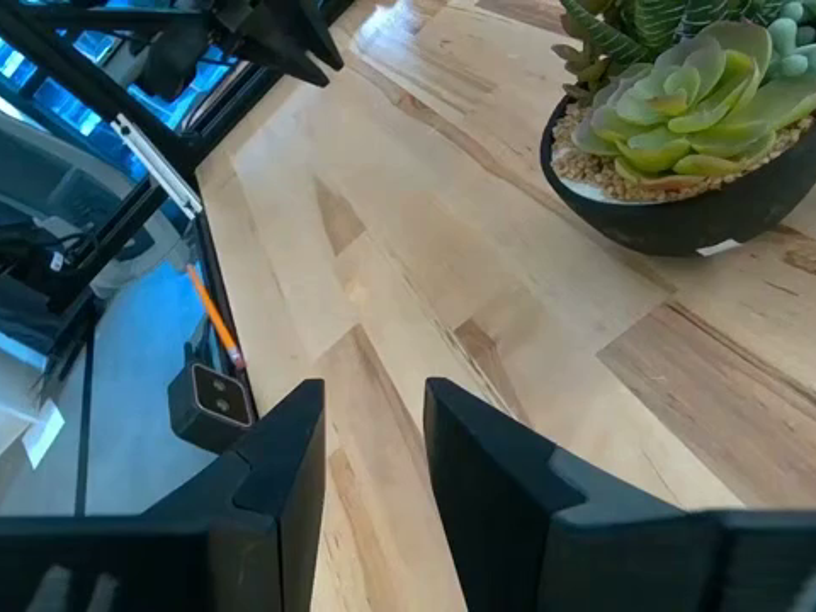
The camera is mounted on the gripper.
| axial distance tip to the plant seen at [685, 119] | 9.4 centimetres |
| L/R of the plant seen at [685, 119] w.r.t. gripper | right |
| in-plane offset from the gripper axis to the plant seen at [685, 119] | 10.7 centimetres to the right, 5.0 centimetres up |
